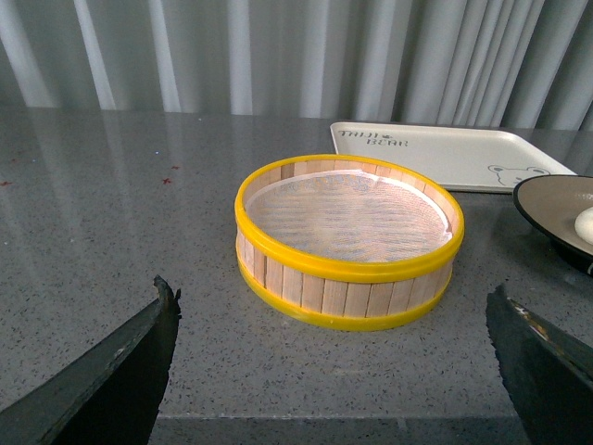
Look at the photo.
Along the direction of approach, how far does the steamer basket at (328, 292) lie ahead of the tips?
5.6 in
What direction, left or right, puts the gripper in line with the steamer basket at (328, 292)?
Right
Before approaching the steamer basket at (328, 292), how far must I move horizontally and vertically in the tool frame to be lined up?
Right: 0.6 in, down: 4.5 in
